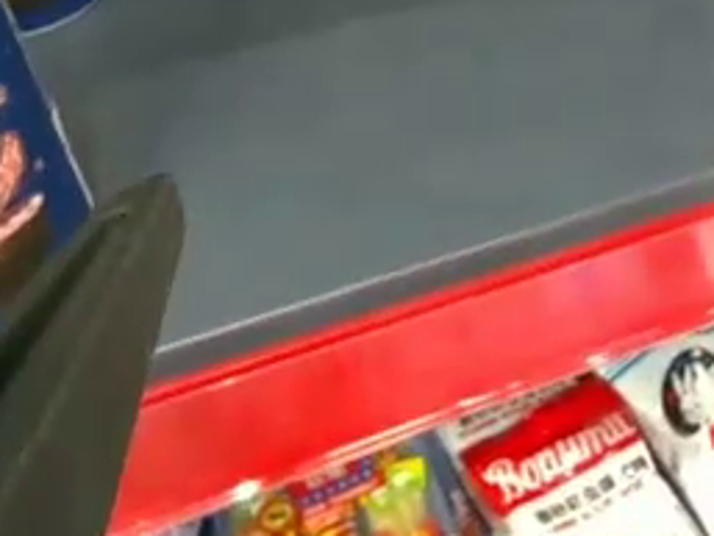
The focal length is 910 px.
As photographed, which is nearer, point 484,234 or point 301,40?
point 484,234

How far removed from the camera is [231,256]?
280mm

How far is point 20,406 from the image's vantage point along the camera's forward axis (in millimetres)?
94

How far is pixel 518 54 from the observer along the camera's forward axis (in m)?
0.338

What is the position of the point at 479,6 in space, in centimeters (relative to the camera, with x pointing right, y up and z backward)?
(5.1, 10.6, -36.4)

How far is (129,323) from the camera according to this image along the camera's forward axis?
0.114 meters

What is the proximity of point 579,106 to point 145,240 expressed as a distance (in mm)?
224

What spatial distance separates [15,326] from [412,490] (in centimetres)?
55.9

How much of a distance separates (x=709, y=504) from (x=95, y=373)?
60.3cm

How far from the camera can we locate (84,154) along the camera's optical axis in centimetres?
32.4

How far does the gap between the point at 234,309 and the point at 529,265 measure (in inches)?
3.38

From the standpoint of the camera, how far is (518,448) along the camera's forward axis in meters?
0.637

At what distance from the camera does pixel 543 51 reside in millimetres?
337

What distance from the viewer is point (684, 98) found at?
0.305 m

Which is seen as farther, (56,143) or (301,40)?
(301,40)

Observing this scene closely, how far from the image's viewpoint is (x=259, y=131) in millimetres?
322

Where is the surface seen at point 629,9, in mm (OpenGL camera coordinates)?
(109, 103, -350)

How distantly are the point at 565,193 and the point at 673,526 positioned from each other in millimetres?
413

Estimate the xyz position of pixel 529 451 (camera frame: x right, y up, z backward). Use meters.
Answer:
(0.123, -0.129, -0.633)

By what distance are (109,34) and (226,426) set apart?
193 mm
